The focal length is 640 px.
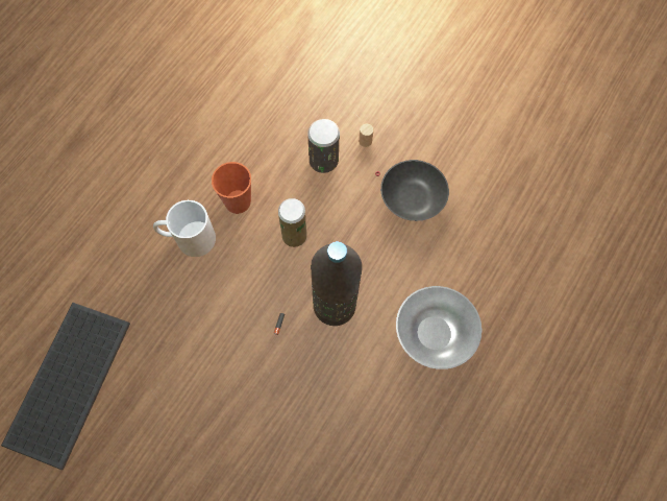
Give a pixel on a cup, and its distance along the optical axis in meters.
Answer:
(232, 185), 1.378 meters

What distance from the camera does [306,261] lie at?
4.415 feet

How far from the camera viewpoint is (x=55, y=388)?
122.6cm

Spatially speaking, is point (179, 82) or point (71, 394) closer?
point (71, 394)

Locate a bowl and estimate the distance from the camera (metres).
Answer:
(415, 190), 1.404 metres

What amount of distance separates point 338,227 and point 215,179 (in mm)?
279

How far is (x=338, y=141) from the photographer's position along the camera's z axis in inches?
52.28

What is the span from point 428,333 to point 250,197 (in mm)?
466

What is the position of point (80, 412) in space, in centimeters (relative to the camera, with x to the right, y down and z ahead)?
(-48.6, 31.2, 121.0)

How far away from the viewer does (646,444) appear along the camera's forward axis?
4.017 ft

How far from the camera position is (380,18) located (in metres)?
1.576

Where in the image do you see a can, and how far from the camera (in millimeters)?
[323,145], 1309 millimeters

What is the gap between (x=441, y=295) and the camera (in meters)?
1.288

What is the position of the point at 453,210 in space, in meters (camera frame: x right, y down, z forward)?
(0.259, -0.087, 1.392)

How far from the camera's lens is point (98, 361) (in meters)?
1.246

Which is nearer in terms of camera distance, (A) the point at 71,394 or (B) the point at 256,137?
(A) the point at 71,394

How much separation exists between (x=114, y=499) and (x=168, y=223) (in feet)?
1.736

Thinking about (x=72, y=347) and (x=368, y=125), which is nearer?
(x=72, y=347)

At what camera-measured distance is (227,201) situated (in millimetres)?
1310

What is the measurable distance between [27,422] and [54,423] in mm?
53
